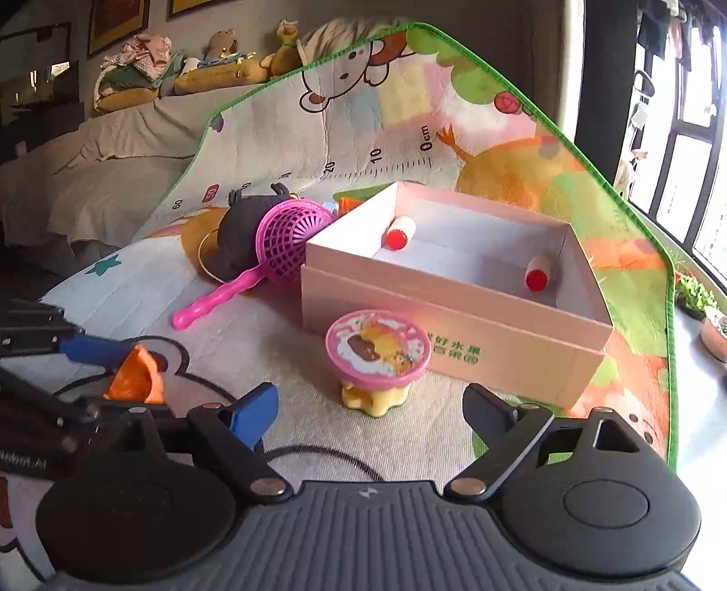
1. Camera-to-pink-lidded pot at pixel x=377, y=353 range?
Depth: 169 mm.
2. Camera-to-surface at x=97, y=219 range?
Depth: 795 mm.
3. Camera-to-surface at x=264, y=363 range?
Depth: 216 mm.
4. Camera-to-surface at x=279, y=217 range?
Depth: 267 mm.
